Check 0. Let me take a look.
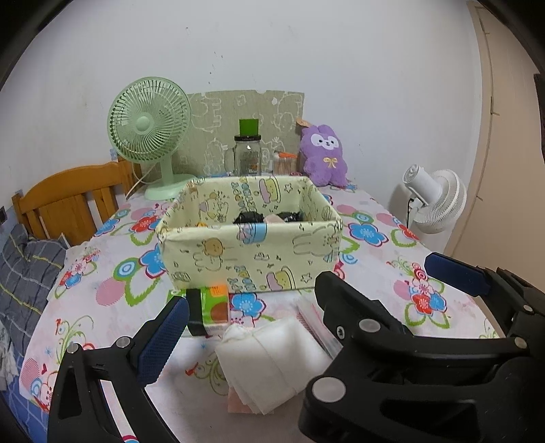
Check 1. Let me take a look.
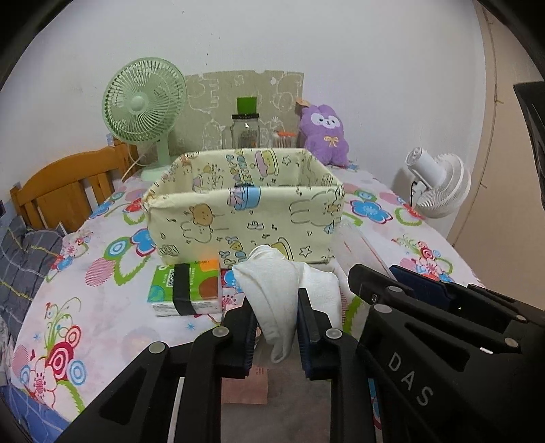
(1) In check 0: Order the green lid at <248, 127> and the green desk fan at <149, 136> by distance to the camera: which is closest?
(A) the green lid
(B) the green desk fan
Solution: B
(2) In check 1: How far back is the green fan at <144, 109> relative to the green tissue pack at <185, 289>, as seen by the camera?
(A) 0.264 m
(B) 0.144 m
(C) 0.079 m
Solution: B
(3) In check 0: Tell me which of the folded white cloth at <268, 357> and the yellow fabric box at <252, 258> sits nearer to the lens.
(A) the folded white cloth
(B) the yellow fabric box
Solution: A
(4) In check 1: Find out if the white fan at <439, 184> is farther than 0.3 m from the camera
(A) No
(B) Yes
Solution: B
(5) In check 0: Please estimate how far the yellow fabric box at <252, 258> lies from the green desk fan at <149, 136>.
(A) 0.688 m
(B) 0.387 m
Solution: B
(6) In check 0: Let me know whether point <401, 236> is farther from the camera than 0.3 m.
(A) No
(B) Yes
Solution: B
